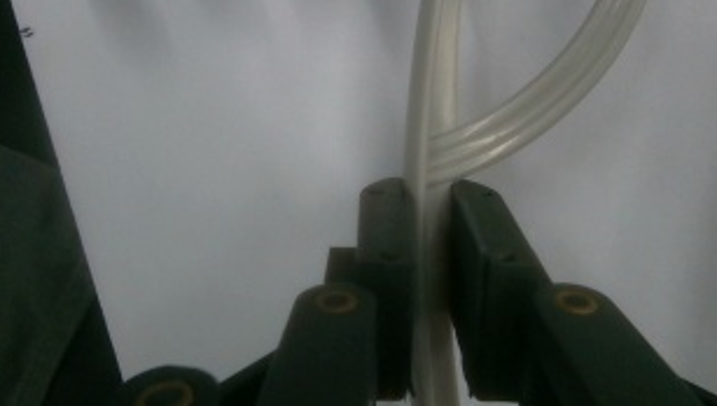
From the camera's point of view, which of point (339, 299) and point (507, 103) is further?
point (507, 103)

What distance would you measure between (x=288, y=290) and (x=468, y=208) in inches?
2.30

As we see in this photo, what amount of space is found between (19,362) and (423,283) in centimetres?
16.3

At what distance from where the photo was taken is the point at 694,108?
128mm

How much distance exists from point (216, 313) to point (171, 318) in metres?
0.011

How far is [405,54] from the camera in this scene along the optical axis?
130mm

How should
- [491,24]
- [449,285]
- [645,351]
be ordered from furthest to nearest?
[491,24] > [449,285] > [645,351]

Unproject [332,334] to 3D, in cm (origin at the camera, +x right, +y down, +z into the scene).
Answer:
(-0.3, 1.7, 6.5)

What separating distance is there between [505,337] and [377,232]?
2.6cm

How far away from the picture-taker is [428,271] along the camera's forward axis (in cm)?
9.5

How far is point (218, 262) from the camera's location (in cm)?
13.1

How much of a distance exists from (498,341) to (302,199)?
0.225 feet

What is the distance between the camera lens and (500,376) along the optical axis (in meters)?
0.078

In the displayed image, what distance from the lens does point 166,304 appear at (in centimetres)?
13.1

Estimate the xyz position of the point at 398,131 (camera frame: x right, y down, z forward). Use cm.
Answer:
(1.0, -1.8, 13.1)

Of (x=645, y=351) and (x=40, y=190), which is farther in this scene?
(x=40, y=190)

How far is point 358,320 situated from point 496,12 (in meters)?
0.099

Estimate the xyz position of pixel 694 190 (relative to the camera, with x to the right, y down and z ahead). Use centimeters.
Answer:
(8.7, -0.3, 12.6)

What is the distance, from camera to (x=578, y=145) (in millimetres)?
128

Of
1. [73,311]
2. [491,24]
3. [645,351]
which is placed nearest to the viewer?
[645,351]

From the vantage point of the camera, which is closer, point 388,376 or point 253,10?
point 388,376

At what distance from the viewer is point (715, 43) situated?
129 millimetres

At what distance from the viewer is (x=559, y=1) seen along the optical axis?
13.1cm
